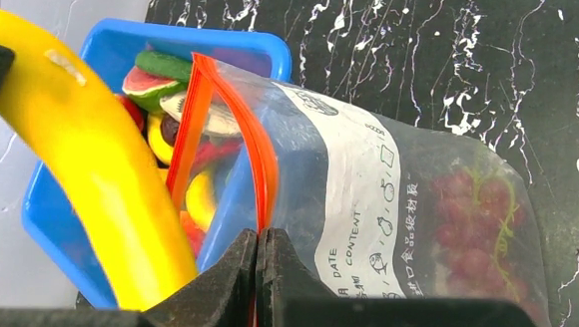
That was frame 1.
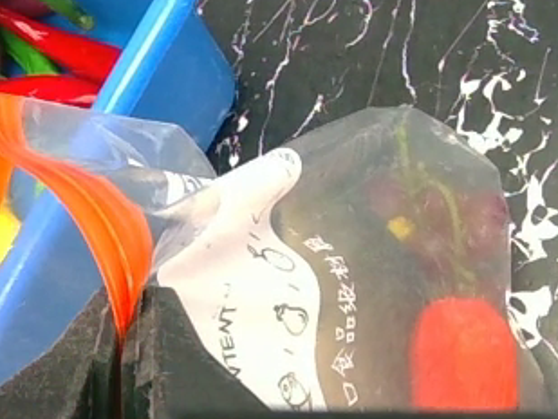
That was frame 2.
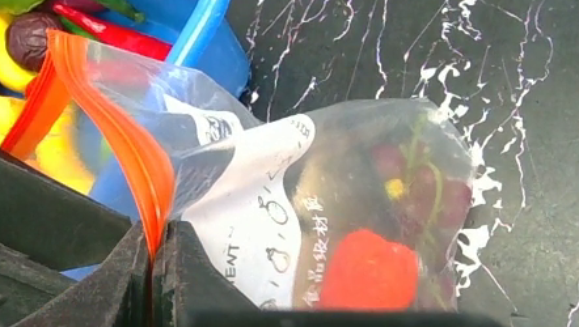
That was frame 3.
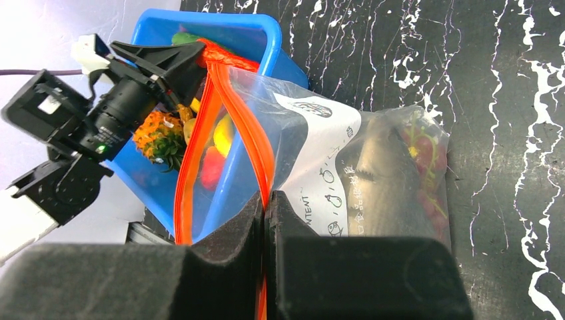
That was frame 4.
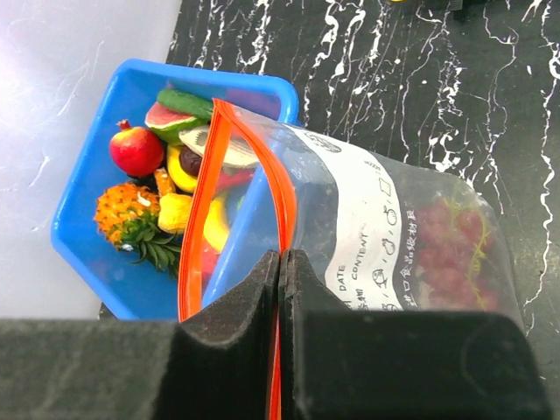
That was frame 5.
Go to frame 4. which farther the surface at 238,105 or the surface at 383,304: The surface at 238,105.
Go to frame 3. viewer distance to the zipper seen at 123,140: 13 cm.
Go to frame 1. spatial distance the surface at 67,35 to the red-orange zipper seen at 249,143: 67 cm.
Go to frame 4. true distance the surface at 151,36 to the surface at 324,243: 64 cm.
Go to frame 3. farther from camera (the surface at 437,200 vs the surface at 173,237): The surface at 437,200.
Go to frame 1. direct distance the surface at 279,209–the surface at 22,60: 10 cm.
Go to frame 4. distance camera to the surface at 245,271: 8 cm.
